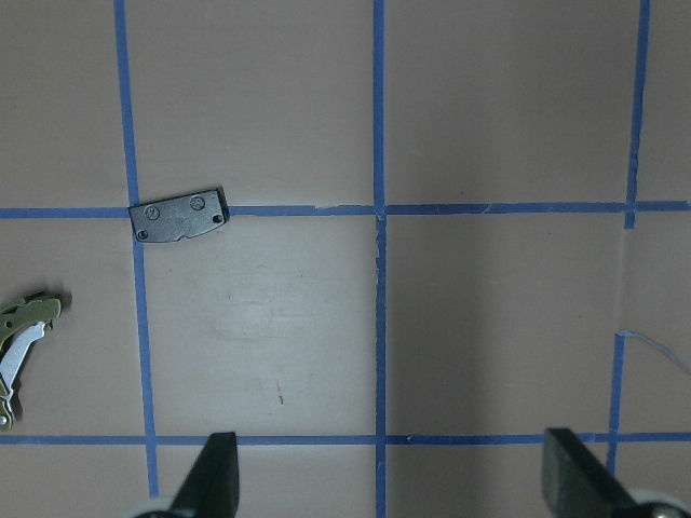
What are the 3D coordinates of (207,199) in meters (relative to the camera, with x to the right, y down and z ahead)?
(-0.134, -0.059, 0.477)

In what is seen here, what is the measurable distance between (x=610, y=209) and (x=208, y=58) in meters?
0.408

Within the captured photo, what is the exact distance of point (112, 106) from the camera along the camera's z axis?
474mm

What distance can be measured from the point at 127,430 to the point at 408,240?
1.152 feet

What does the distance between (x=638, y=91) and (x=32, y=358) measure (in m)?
0.651

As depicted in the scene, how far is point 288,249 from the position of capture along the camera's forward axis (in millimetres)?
493

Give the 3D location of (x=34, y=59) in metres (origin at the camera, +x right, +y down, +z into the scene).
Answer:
(-0.295, -0.189, 0.468)

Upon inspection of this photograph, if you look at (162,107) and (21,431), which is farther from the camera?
(21,431)

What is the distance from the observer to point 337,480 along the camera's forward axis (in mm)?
528

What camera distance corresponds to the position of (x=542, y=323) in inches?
19.72

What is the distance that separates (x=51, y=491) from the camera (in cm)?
53.3

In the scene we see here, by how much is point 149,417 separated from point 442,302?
32.4 cm

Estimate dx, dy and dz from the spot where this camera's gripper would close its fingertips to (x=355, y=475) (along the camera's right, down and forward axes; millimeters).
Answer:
(-5, 168, 367)

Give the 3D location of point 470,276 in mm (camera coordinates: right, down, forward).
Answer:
(120, 16, 495)

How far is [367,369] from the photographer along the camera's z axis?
510mm

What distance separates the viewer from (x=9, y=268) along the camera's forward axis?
49.8 centimetres

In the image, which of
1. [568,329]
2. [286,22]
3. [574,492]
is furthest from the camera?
[568,329]

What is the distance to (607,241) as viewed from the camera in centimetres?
48.8

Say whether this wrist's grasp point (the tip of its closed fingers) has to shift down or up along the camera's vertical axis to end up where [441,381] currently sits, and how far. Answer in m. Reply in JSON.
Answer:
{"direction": "down", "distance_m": 0.066}

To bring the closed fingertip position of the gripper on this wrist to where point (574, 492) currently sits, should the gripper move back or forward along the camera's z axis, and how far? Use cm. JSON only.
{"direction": "back", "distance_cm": 3.6}

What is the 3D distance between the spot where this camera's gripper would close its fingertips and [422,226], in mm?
345

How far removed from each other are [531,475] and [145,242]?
46.1 centimetres

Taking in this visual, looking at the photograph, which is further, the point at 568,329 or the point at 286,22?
the point at 568,329

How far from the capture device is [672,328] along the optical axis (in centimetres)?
50.1

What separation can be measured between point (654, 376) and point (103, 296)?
563mm

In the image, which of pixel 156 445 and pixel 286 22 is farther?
pixel 156 445

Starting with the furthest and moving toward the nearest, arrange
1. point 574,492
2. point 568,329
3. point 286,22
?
1. point 568,329
2. point 286,22
3. point 574,492
